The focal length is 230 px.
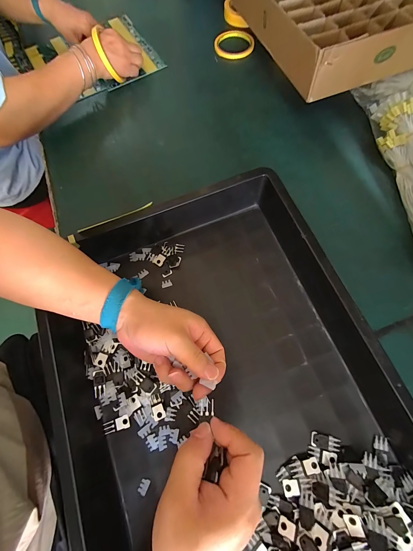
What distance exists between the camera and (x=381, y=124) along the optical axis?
0.430m

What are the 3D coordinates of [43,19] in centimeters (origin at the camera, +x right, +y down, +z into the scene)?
(-36.9, -58.0, 53.0)

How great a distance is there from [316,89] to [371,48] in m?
0.085

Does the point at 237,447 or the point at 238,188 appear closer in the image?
the point at 237,447

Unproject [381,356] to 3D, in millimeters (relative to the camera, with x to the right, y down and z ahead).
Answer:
(192, 89, 257)

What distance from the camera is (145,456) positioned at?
0.297 metres

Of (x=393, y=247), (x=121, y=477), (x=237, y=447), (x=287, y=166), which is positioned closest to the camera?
(x=237, y=447)

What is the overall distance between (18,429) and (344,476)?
424mm

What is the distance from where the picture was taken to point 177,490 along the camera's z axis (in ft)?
0.594

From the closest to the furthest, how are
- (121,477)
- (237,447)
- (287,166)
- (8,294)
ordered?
1. (237,447)
2. (8,294)
3. (121,477)
4. (287,166)

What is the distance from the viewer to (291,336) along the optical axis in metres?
0.337

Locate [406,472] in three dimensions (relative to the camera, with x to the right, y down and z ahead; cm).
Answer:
(23.5, 23.2, 27.5)

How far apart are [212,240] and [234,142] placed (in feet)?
0.764

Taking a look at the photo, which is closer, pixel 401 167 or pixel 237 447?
pixel 237 447

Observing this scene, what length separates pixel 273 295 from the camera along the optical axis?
14.08 inches

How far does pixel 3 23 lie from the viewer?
31.37 inches

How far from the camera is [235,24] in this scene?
0.591 meters

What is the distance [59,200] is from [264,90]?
474 millimetres

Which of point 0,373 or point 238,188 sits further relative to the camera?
point 0,373

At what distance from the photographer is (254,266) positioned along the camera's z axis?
37.2 centimetres

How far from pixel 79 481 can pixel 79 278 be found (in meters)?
0.262

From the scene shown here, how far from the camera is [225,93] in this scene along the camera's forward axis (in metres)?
0.503

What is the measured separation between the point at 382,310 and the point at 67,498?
547 mm
